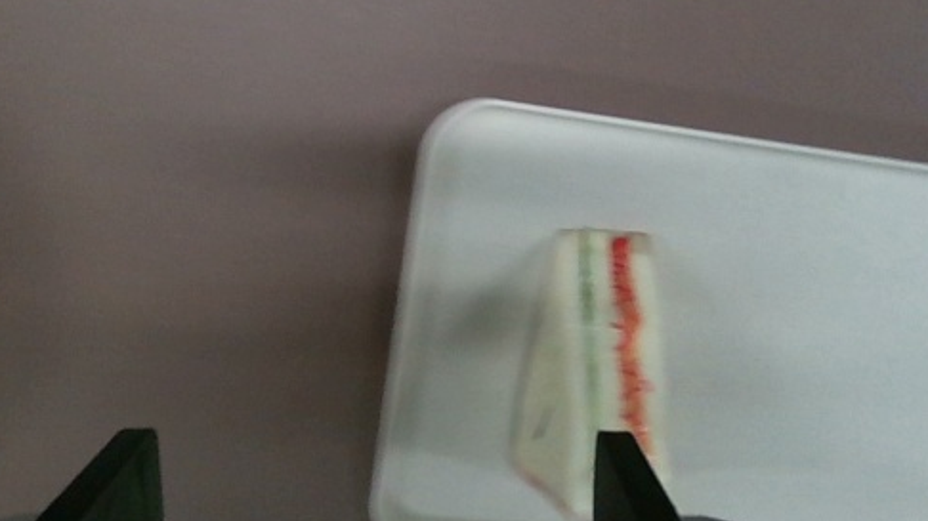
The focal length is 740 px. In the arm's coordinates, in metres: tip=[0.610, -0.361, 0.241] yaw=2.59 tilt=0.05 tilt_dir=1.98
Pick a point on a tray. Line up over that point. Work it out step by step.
Tray: pixel (854, 308)
Going straight down, the gripper lands at: (394, 215)
Offset right in the picture ≈ 0.258 m
Offset up in the picture ≈ -0.059 m
Picture right, in the arm's axes = (cos(yaw), sin(yaw)) = (cos(2.59), sin(2.59)) = (-0.852, 0.524)
Picture up, in the arm's axes = (-sin(yaw), cos(yaw)) = (-0.524, -0.852)
Move = offset right × picture right + offset up × picture up = 0.258 × (-0.852, 0.524) + (-0.059) × (-0.524, -0.852) = (-0.189, 0.185) m
Goal = tip + move = (0.610, -0.361) + (-0.189, 0.185) = (0.421, -0.176) m
Length of the move = √((-0.189)² + 0.185²) = 0.264 m
Lined up before moving (within 0.02 m)? 0.264 ≥ 0.02, so no
